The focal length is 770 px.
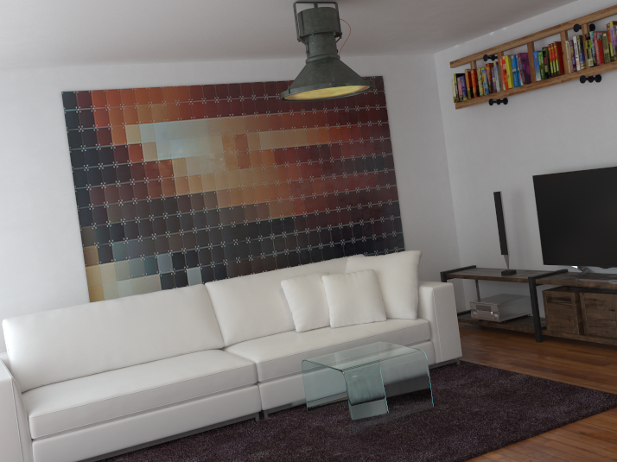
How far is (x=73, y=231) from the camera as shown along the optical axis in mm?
5653

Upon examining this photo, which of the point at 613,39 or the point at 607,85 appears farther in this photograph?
the point at 607,85

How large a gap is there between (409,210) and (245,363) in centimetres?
277

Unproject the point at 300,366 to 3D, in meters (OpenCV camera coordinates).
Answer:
(-0.05, 0.85, 4.85)

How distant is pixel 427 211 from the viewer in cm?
703

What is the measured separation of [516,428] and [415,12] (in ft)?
9.38

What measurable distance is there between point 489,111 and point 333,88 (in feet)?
8.15

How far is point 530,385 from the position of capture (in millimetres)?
4658

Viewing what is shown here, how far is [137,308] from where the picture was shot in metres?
5.09

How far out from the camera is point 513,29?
20.0 feet

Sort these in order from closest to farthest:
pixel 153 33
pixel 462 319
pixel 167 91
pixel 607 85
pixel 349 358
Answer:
pixel 349 358 < pixel 153 33 < pixel 607 85 < pixel 167 91 < pixel 462 319

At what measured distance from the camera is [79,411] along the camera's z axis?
427 centimetres

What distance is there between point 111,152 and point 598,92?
142 inches

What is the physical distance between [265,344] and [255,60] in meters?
2.49

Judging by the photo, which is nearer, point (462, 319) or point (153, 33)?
point (153, 33)

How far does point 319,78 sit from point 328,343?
5.59 ft

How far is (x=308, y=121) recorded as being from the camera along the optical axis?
21.3ft

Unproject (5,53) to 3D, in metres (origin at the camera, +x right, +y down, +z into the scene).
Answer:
(-1.95, -1.15, 4.99)

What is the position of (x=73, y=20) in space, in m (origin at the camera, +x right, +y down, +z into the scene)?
(-1.34, -1.20, 4.37)

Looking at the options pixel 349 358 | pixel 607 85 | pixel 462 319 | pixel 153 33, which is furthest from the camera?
pixel 462 319

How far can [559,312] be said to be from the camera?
564cm

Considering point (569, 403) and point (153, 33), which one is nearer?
point (569, 403)

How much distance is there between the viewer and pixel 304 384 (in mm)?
4759
